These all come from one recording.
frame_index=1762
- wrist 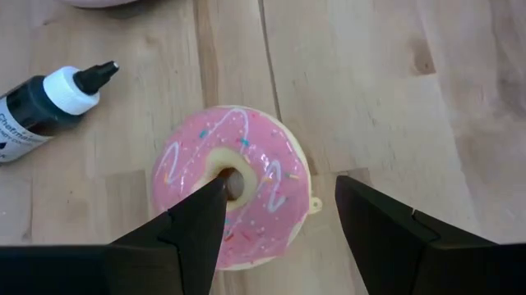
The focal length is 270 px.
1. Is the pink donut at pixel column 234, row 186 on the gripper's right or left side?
left
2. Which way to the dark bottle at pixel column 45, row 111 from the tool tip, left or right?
left
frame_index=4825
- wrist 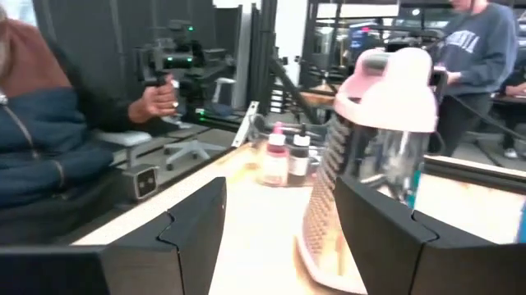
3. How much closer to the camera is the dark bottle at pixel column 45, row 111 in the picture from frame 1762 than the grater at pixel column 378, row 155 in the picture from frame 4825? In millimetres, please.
85
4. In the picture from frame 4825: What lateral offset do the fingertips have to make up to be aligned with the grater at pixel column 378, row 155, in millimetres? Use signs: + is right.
95
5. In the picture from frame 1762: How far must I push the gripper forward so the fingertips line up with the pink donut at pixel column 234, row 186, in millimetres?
23
